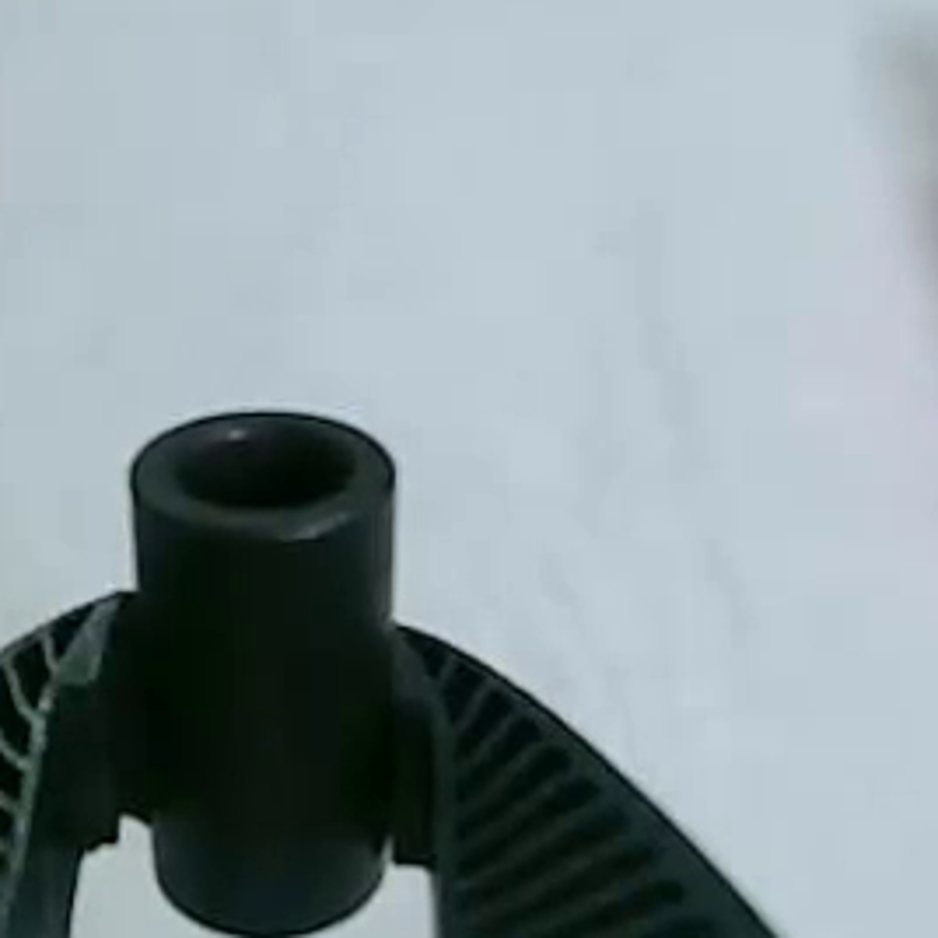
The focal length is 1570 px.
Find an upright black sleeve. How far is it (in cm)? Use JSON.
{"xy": [264, 530], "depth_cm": 11.6}
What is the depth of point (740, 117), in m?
0.281
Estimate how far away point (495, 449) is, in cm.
24.3
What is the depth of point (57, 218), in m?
0.260
